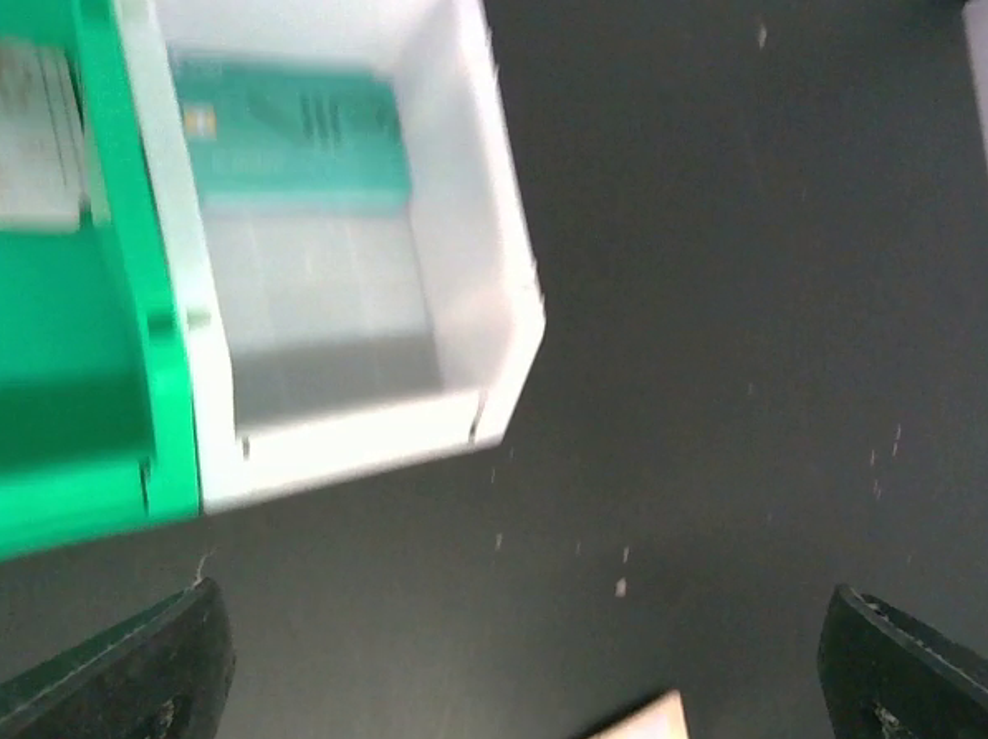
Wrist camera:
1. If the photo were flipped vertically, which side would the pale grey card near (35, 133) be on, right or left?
left
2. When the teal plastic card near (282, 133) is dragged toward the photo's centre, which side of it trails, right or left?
left
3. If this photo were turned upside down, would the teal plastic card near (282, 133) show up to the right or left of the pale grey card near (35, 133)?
left
